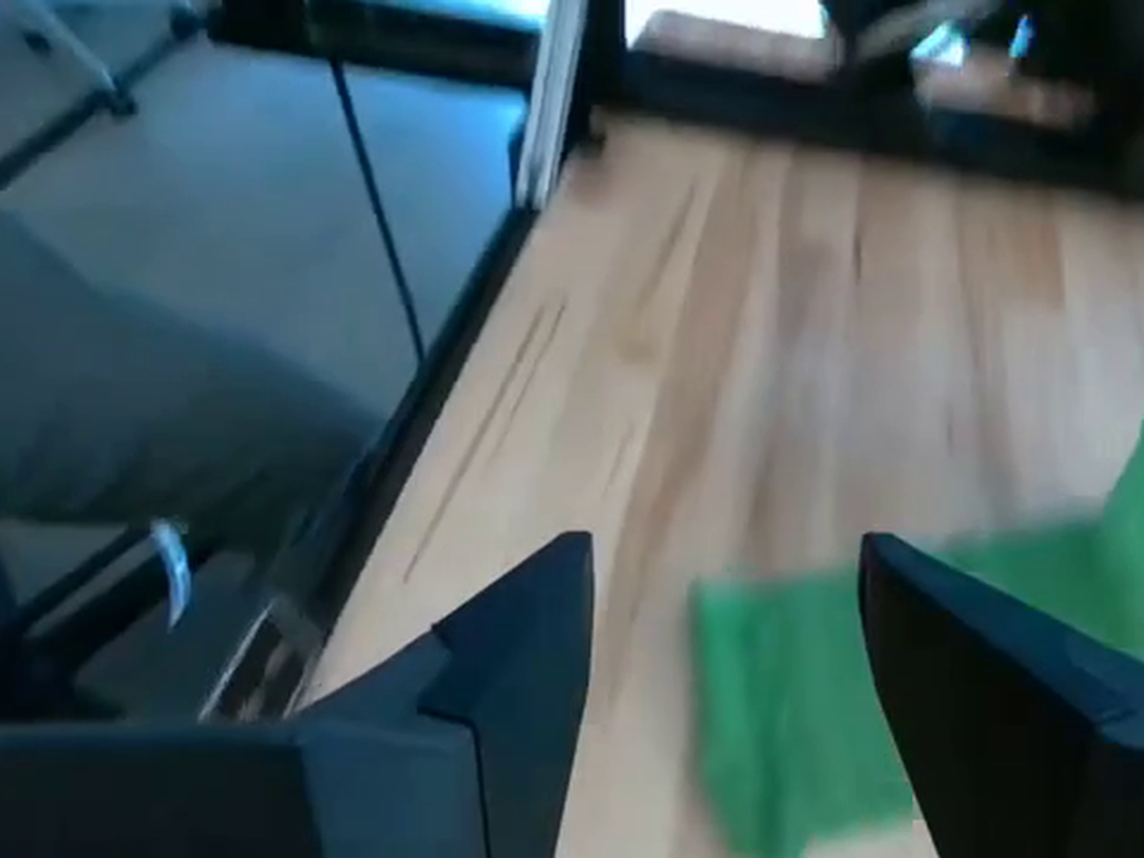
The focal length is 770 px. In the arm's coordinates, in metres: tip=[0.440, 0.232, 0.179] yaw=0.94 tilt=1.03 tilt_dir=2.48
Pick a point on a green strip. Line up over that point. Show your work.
Green strip: at (801, 692)
Going straight down, the gripper lands at: (660, 838)
Gap right in the image ~ 0.054 m
Gap up in the image ~ 0.052 m
Image right, in the arm's axes = (cos(yaw), sin(yaw)) = (cos(0.94), sin(0.94)) = (0.590, 0.808)
Image up, in the arm's axes = (-sin(yaw), cos(yaw)) = (-0.808, 0.590)
Move = gap right * image right + gap up * image up = 0.054 * (0.590, 0.808) + 0.052 * (-0.808, 0.590) = (-0.010, 0.074) m
Goal = tip + move = (0.440, 0.232) + (-0.010, 0.074) = (0.430, 0.306) m
Length of the move = sqrt((-0.010)**2 + 0.074**2) = 0.075 m
Lined up before moving (within 0.02 m)? 0.075 >= 0.02, so no
